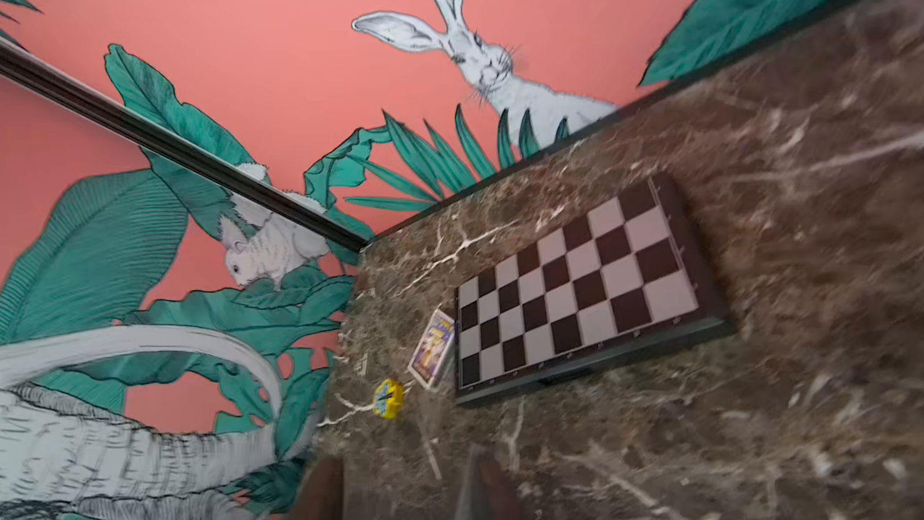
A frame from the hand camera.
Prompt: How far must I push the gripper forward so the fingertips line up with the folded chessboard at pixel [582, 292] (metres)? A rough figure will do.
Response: 0.27 metres.

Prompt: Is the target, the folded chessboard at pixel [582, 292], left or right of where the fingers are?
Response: Right.

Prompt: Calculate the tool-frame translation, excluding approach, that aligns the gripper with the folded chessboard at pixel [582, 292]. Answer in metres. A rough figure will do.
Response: 0.17 metres to the right, 0.14 metres down.

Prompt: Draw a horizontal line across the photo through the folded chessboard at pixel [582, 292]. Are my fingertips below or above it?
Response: Below.

